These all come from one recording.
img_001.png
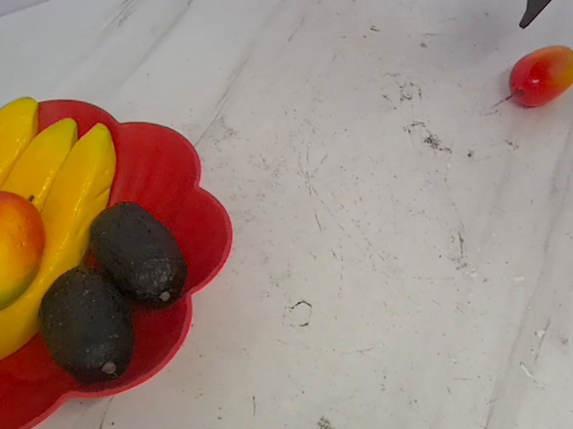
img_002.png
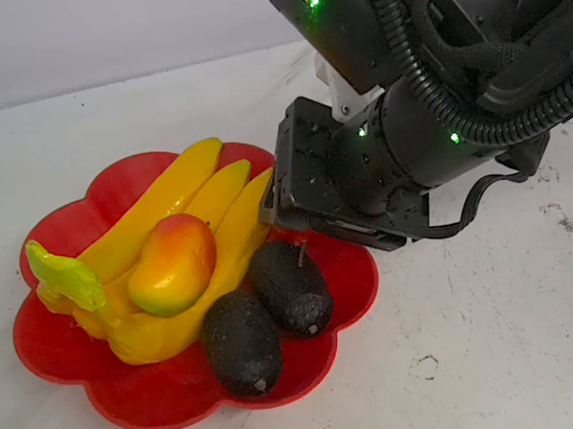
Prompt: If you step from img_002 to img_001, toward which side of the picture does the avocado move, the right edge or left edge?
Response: left edge

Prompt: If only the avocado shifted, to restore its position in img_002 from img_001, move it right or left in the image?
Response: right

